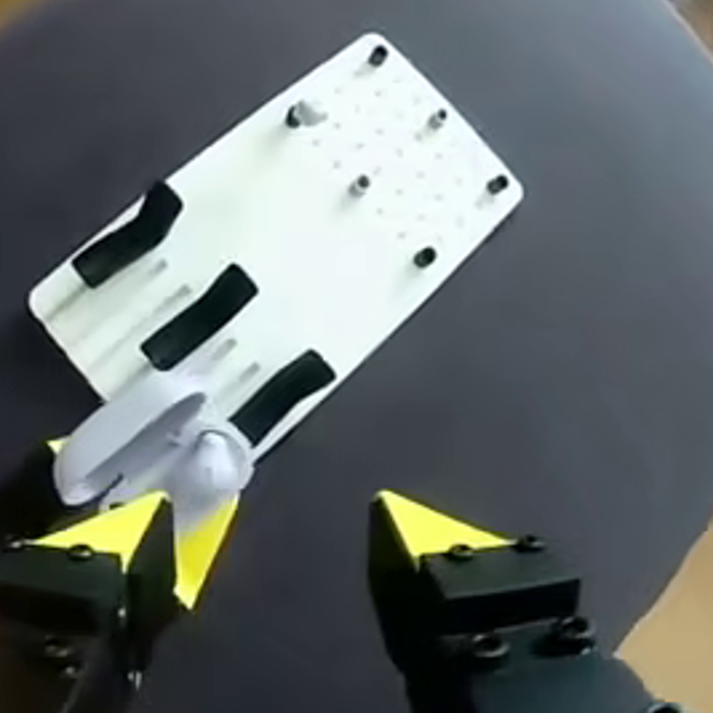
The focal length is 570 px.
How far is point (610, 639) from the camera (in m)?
0.332
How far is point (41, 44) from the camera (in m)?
0.336
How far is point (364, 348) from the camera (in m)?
0.333
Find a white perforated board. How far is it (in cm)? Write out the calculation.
Position in the image: (273, 209)
Endpoints: (196, 157), (368, 354)
Apparent size = sqrt((368 - 196)**2 + (354 - 157)**2) = 262 px
True size ~ 15.8 cm
Depth = focal length * true size / apparent size = 570 * 15.8 / 262 = 34.4 cm
